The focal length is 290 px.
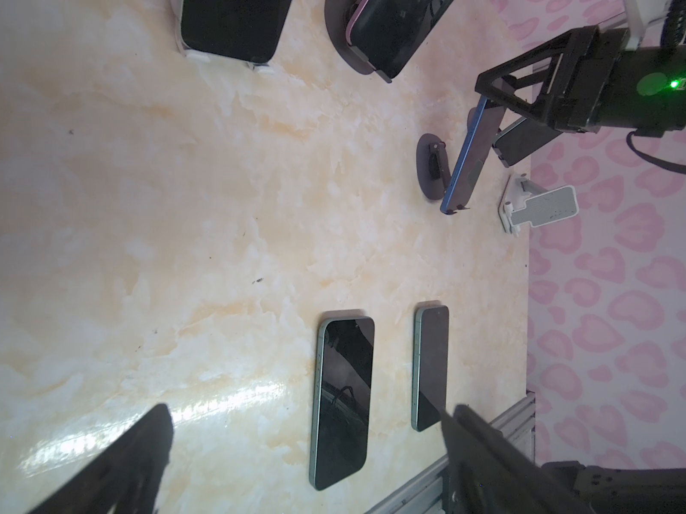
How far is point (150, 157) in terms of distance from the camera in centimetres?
17.0

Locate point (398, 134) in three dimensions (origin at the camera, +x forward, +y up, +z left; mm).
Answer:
(357, 137, -64)

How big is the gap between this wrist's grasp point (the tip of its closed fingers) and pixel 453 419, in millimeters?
47

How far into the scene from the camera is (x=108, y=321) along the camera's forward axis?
0.155 m

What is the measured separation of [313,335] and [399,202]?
0.608 feet

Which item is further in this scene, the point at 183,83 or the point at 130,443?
the point at 183,83

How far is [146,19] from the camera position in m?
0.169

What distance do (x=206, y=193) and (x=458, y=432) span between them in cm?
19.1

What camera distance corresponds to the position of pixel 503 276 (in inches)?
23.55

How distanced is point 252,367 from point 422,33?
314 mm

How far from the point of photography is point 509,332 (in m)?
0.617

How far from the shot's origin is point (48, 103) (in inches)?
5.35

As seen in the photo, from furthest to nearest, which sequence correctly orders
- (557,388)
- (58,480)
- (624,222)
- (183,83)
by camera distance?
1. (557,388)
2. (624,222)
3. (183,83)
4. (58,480)

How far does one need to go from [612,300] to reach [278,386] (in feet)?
2.404

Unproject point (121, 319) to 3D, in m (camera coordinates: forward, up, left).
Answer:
(0.159, -0.035, 0.134)

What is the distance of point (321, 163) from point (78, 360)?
0.740 feet

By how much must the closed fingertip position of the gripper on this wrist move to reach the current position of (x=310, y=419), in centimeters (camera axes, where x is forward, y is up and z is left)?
(16.8, -8.8, 1.9)

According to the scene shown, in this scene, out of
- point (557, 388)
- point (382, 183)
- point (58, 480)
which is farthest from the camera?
point (557, 388)

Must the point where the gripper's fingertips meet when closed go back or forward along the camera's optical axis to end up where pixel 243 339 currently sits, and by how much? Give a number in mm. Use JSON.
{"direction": "forward", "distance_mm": 122}

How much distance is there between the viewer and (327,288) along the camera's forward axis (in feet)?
0.907

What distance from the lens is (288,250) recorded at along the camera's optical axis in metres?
0.245

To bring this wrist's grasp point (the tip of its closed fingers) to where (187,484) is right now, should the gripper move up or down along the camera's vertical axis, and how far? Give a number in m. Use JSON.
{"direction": "down", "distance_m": 0.095}

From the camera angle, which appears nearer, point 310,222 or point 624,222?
point 310,222

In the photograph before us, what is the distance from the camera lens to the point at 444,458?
17.00 inches

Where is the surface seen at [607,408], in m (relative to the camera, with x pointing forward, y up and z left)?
(0.660, -0.289, -0.533)

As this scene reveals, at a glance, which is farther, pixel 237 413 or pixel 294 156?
pixel 294 156

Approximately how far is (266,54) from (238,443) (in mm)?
276
